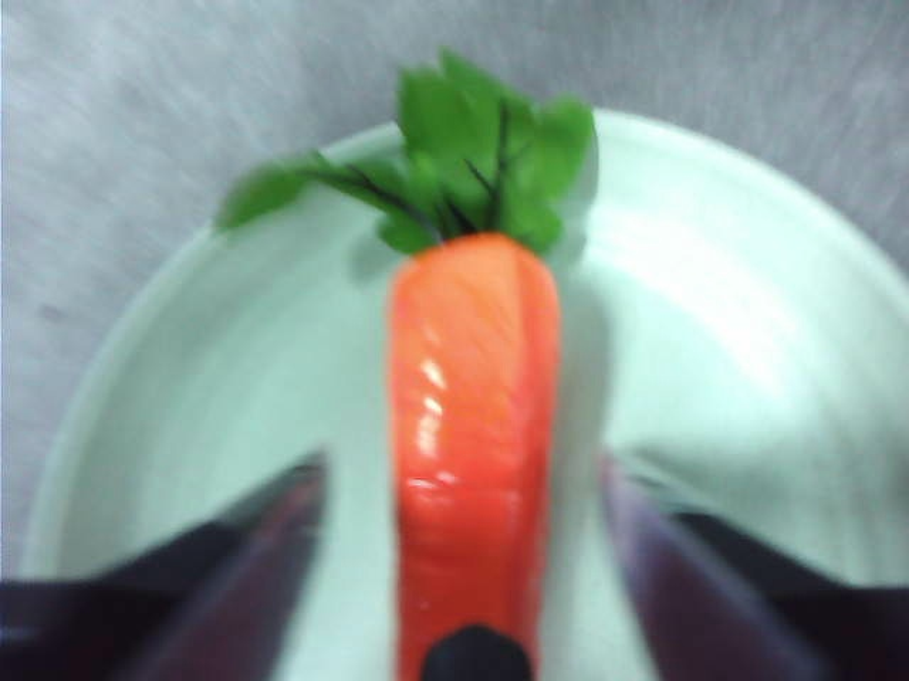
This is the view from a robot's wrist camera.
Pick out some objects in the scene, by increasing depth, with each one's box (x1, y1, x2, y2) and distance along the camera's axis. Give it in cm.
1. orange toy carrot: [219, 52, 592, 681]; 12.6 cm
2. light green plate: [26, 114, 909, 681]; 14.8 cm

